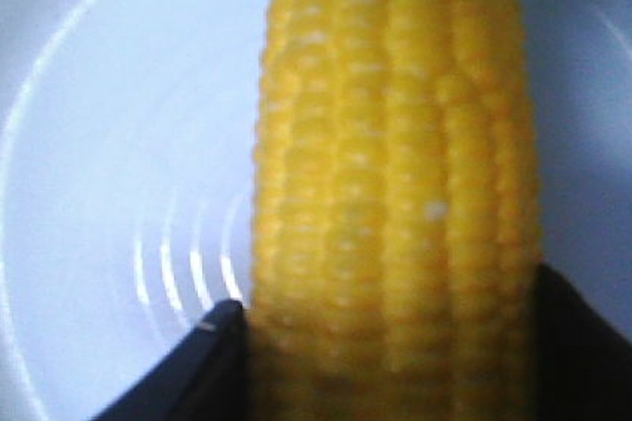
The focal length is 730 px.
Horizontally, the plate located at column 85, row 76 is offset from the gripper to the left.
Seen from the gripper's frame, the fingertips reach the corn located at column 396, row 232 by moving one millimetre to the left, twenty-six millimetres up and eleven millimetres back.
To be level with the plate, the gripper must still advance sixty-three millimetres.
